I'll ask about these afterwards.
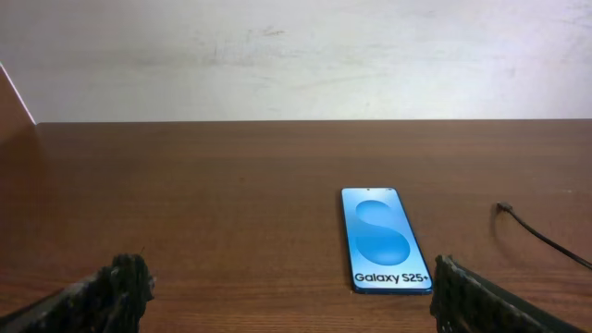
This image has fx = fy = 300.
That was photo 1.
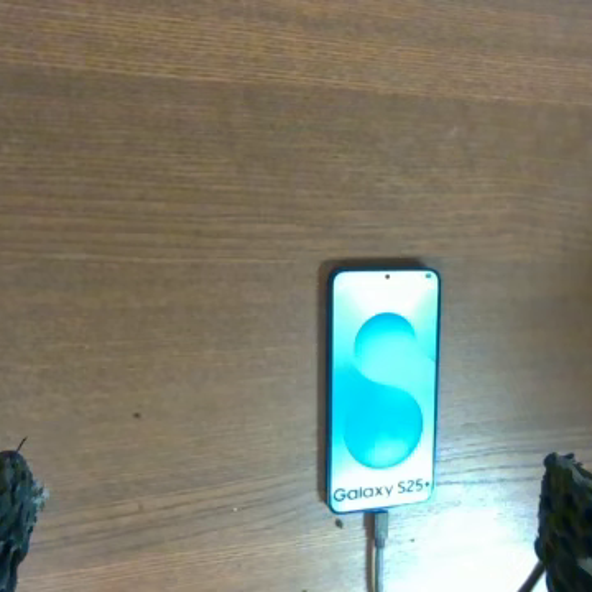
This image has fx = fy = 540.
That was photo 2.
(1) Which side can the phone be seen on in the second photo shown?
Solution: Right.
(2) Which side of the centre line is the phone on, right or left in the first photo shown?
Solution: Right.
